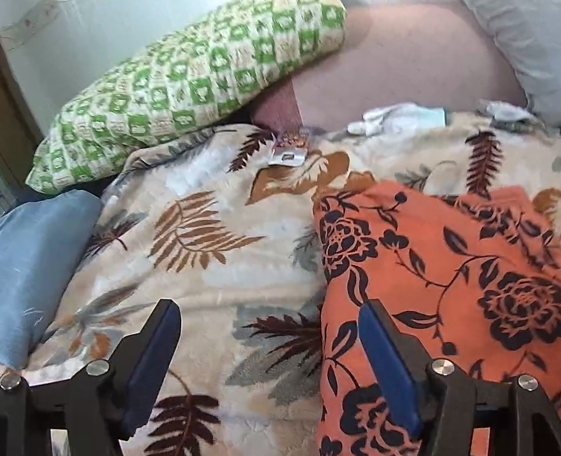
Where in the image can you see a green checked pillow? (191, 84)
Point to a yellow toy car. no yellow toy car in this image
Check whether the camera can see a leaf-patterned blanket. Return a boolean. true
Find the blue cloth and give the pixel. (20, 280)
